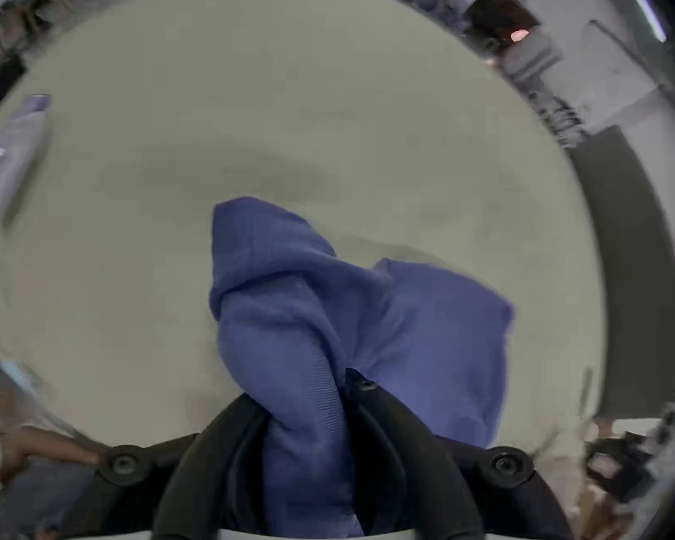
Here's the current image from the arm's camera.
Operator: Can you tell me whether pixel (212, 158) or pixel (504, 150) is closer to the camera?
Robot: pixel (212, 158)
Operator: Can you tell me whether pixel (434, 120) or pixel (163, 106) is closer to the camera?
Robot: pixel (163, 106)
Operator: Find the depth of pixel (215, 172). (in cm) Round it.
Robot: about 17 centimeters
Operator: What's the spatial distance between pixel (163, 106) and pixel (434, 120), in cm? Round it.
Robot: about 33 centimeters
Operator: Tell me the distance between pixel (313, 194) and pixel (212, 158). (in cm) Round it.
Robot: about 9 centimeters
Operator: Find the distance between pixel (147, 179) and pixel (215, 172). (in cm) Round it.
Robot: about 6 centimeters
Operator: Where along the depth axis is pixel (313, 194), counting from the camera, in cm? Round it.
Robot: about 19 centimeters
